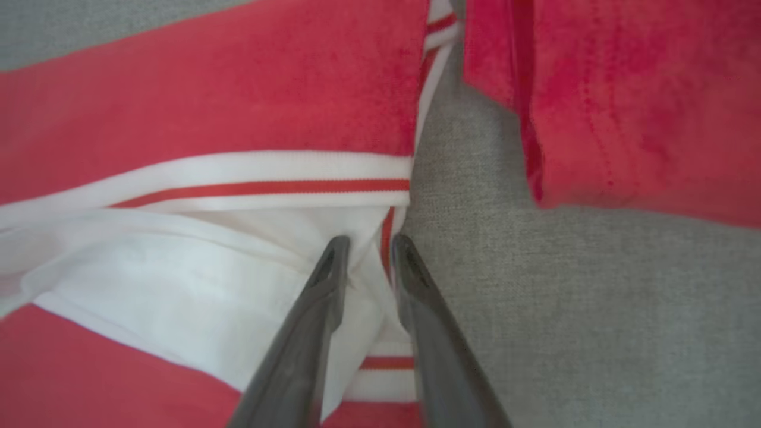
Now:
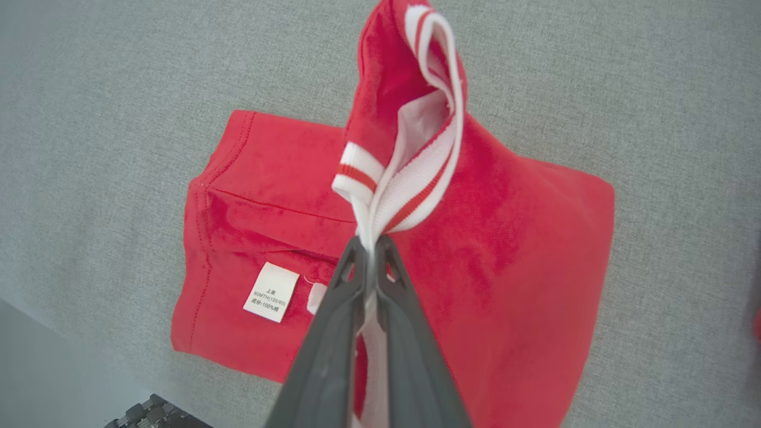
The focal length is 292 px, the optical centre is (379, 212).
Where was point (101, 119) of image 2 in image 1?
out of view
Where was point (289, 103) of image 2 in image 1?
out of view
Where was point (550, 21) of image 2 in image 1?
out of view
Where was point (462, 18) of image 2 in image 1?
out of view
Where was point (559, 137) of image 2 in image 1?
out of view
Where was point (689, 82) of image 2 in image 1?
out of view
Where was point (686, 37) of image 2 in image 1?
out of view
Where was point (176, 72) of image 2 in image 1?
out of view
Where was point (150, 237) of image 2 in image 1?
out of view
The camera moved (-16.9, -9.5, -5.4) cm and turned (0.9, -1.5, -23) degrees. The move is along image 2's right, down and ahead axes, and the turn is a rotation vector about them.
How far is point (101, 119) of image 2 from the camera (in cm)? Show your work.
In image 1: out of view, so can't triangulate
Depth ≈ 23.3 cm
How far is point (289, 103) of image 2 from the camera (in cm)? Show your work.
In image 1: out of view, so can't triangulate
Depth ≈ 20.3 cm
